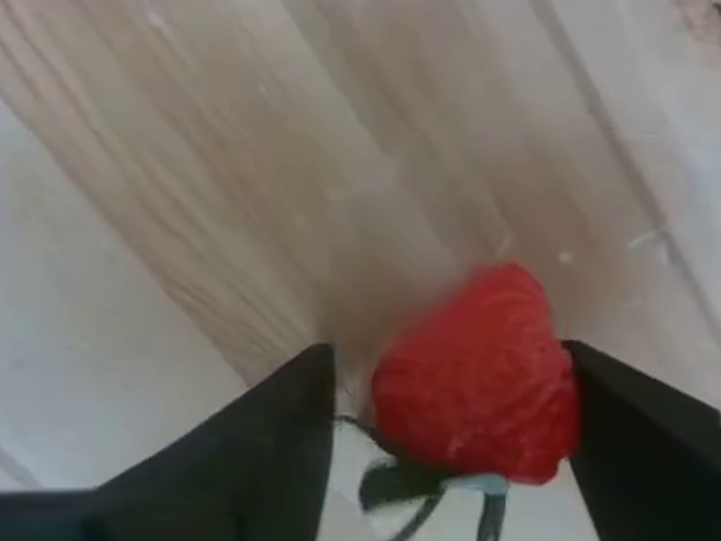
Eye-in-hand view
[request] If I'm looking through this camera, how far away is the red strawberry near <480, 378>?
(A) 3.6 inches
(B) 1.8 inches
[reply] (A)
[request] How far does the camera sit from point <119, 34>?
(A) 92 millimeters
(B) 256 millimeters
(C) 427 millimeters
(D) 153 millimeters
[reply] (A)
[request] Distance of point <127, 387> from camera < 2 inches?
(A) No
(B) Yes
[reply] (A)
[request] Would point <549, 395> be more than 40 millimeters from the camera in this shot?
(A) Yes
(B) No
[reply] (A)
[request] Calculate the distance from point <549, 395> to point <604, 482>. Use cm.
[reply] 1.4 centimeters
